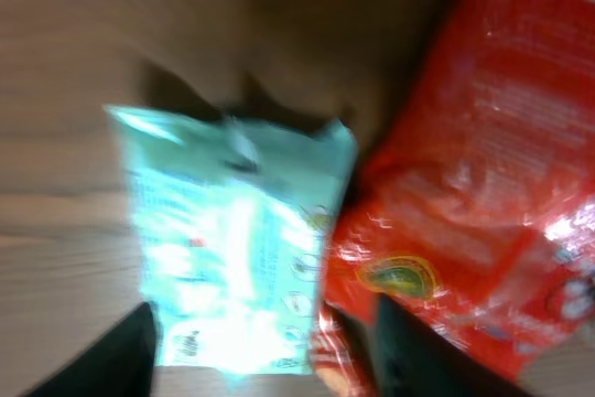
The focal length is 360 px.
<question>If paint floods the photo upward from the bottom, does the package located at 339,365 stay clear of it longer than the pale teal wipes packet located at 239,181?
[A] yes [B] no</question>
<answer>[B]</answer>
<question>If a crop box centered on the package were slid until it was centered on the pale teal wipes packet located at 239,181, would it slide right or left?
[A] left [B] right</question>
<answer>[A]</answer>
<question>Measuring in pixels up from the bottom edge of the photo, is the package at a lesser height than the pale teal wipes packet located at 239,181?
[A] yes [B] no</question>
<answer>[A]</answer>
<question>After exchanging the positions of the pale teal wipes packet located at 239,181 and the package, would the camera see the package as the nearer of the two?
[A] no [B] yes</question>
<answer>[B]</answer>
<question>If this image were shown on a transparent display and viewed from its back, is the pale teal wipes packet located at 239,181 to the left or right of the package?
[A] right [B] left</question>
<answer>[A]</answer>
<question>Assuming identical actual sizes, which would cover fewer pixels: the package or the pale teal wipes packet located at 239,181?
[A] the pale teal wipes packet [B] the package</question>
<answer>[B]</answer>
